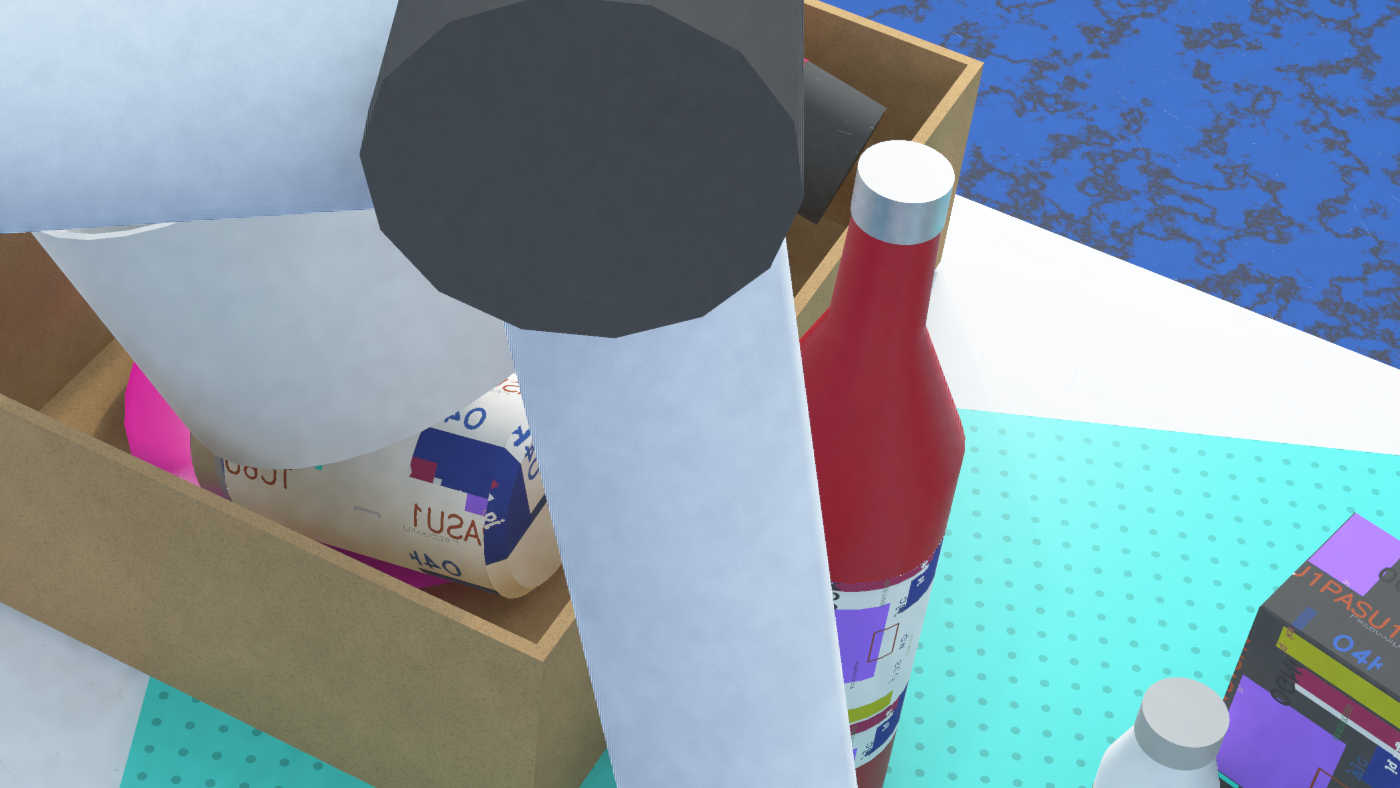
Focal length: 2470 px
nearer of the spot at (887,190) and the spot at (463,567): the spot at (887,190)
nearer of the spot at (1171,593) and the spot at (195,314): the spot at (195,314)
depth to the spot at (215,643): 0.934 m
